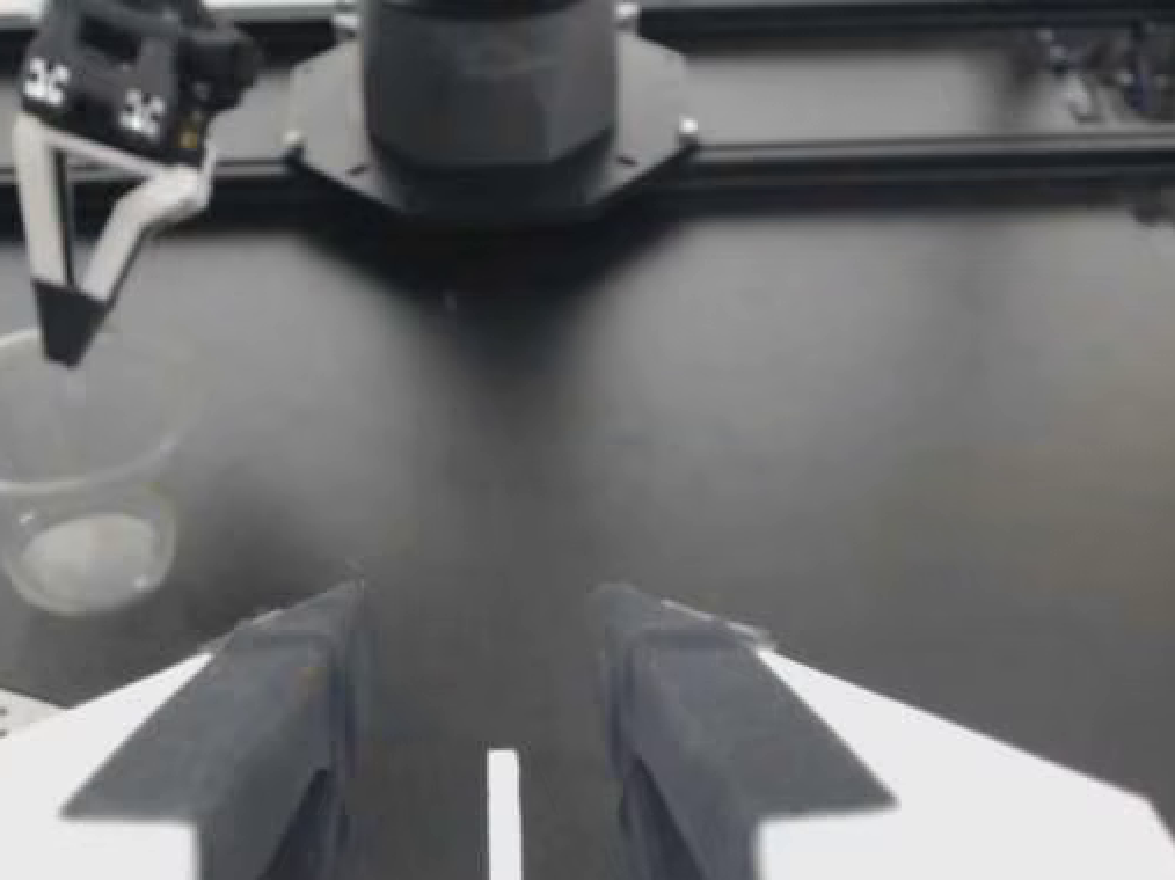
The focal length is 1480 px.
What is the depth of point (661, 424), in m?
0.584
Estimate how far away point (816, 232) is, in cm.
67.5
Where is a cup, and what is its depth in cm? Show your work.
Position in the image: (52, 450)
Edges: (31, 603), (58, 366)
Apparent size = sqrt((58 - 31)^2 + (603 - 366)^2) = 239 px
Real size: about 8.6 cm
Depth = focal length * real size / apparent size = 1480 * 8.6 / 239 = 53.3 cm
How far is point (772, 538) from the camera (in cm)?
54.0
